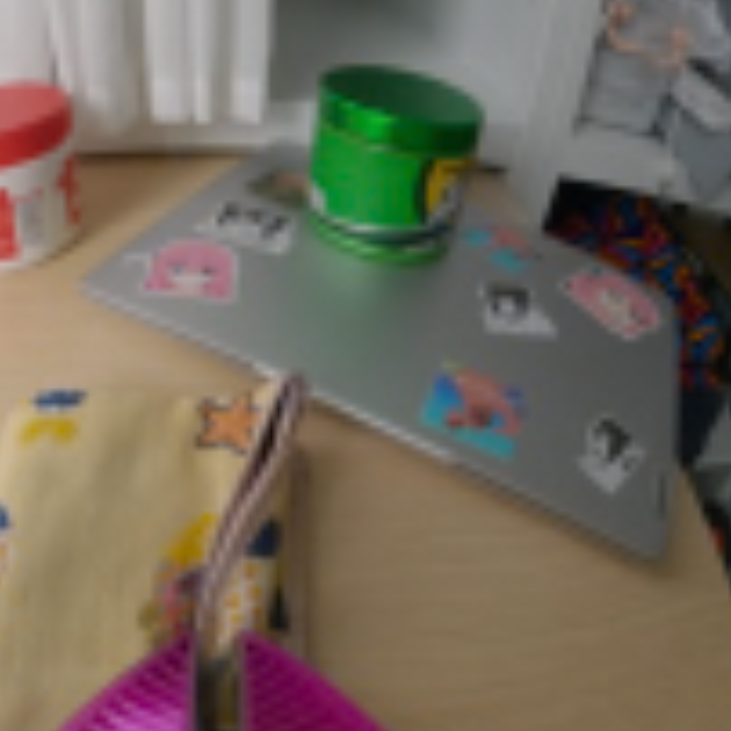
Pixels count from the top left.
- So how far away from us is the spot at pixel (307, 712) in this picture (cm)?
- The spot at pixel (307, 712) sits about 10.8 cm away.
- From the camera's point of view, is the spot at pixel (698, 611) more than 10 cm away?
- yep
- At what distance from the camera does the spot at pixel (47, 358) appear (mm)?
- I'd say 275 mm.
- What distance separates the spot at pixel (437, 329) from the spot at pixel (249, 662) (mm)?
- Just about 221 mm.
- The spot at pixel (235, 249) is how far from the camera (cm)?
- It's about 33.7 cm away.
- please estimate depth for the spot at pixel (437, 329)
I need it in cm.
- The camera is 32.1 cm from the spot at pixel (437, 329).
